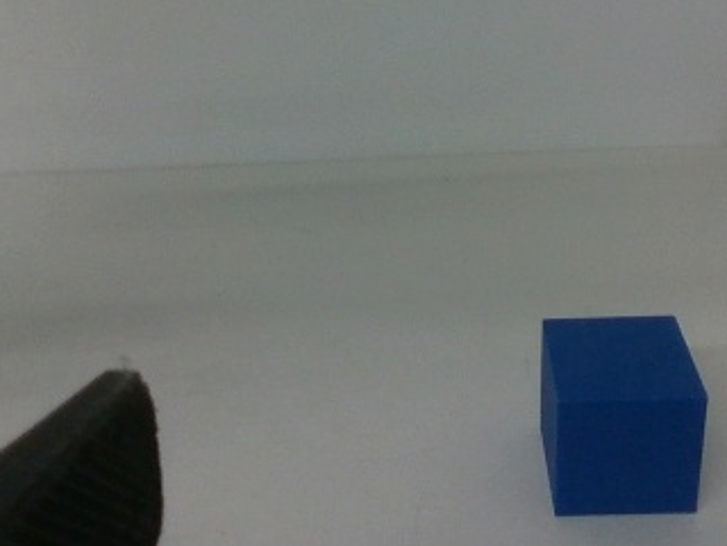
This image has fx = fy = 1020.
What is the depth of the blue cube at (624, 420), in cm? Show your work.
Physical size ≈ 6.8 cm
Endpoints: (624, 317), (624, 513)
Size in the image = 513 - 317 = 196 px
Depth = focal length × physical size / size in the image = 1020 × 6.8 / 196 = 35.4 cm
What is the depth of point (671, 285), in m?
0.51
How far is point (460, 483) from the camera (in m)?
0.38
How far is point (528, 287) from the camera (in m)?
0.51
